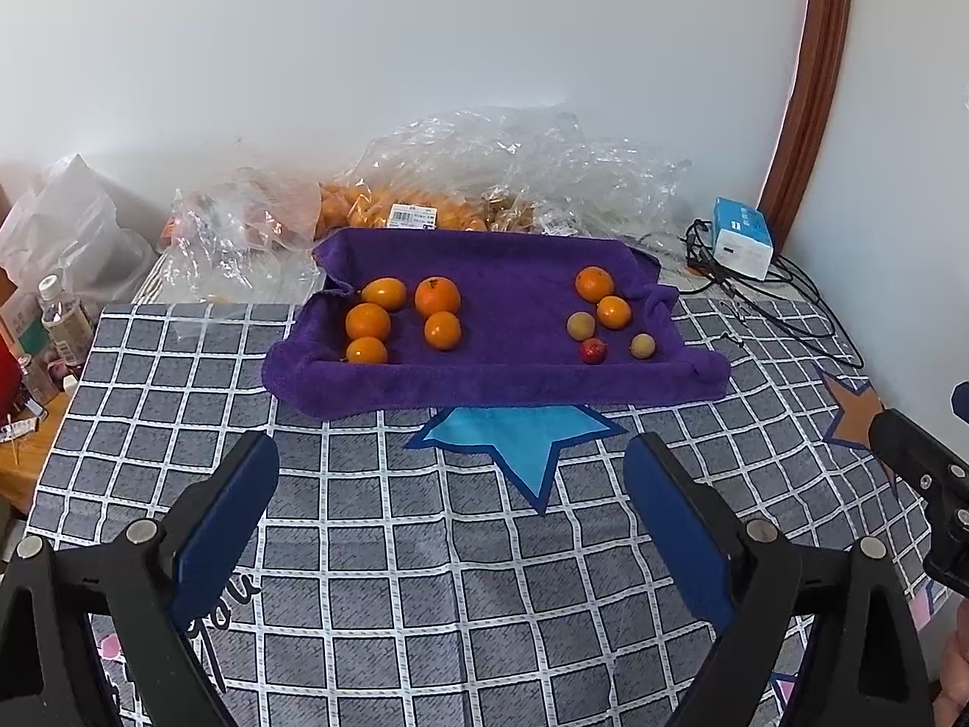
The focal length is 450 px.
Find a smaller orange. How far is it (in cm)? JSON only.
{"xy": [367, 319], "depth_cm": 38.0}
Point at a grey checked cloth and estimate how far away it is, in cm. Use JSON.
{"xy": [403, 605], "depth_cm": 22.8}
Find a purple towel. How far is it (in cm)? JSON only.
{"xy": [305, 379], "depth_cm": 31.6}
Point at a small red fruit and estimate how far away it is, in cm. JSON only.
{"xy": [591, 349], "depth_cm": 38.9}
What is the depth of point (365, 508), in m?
0.278
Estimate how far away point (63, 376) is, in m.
0.485
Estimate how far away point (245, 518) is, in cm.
8.8
